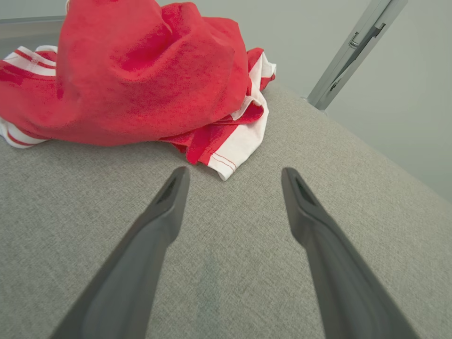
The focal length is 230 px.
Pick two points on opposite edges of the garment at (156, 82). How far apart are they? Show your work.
Actual size ≈ 22.3 cm
Edge pixels: (3, 59), (264, 99)
Size in pixels = sqrt((264 - 3)^2 + (99 - 59)^2) = 264 px
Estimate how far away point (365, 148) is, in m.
0.315
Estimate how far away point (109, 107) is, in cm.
13.8
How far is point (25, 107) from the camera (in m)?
0.148
